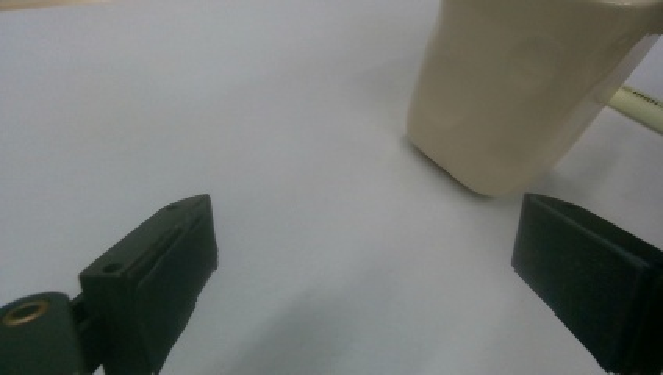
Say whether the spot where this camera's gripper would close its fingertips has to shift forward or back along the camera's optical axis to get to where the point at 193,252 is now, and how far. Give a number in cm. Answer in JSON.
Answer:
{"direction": "back", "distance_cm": 3.4}

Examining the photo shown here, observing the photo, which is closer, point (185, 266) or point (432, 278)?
point (185, 266)

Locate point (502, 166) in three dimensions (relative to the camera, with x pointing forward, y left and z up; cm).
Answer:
(17.0, -8.6, 1.1)

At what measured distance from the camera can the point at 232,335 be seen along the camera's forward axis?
0.132 m

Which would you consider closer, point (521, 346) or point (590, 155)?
point (521, 346)

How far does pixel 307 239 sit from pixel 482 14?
0.422 ft

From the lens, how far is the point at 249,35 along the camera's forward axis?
31.4 cm

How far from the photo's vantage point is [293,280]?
0.151m

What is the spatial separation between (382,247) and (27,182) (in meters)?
0.183

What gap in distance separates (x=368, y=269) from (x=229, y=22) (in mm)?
284

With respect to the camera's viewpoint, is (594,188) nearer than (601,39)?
No

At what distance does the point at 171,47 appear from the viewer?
0.921ft

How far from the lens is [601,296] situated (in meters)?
0.062

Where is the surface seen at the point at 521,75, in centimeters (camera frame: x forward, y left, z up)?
(14.3, -8.0, 4.7)

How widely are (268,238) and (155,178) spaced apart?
0.073 metres

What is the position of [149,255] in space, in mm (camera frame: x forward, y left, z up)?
(65, 35, -13)

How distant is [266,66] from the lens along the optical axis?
27.7 centimetres

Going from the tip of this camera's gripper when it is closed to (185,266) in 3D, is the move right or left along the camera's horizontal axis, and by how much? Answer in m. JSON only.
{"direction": "left", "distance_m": 0.043}

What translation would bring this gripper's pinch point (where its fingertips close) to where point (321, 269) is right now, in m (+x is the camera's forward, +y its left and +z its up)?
(0.043, 0.014, -0.030)

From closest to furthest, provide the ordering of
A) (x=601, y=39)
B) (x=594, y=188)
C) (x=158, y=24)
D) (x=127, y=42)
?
(x=601, y=39), (x=594, y=188), (x=127, y=42), (x=158, y=24)

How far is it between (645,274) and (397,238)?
11.5 centimetres

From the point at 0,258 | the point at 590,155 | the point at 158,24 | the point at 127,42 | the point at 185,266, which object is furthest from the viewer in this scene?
the point at 158,24

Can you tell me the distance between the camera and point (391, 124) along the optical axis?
24.0 cm

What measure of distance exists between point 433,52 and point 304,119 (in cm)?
9.5

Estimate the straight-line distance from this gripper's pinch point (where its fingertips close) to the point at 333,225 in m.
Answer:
0.062

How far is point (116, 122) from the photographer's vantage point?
0.689 feet

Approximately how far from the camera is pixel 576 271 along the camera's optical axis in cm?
6.7
